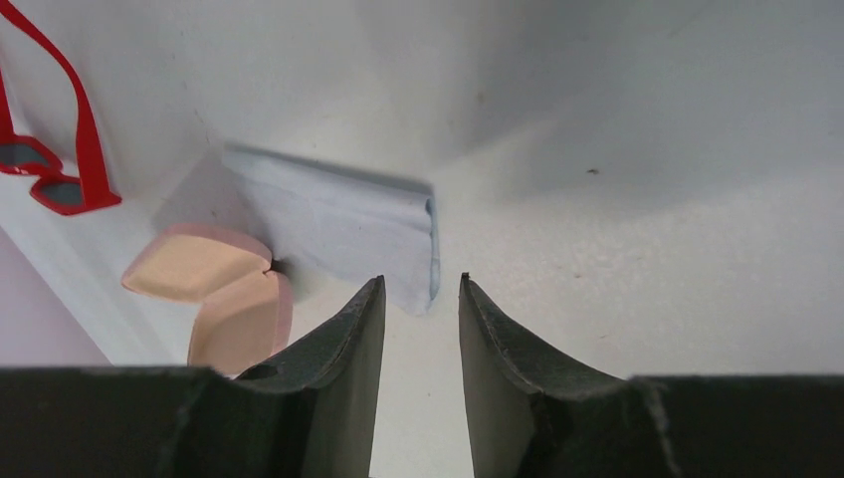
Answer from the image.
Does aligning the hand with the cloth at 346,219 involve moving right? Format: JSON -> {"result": false}
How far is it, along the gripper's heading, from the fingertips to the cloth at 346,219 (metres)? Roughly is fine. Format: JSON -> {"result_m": 0.07}
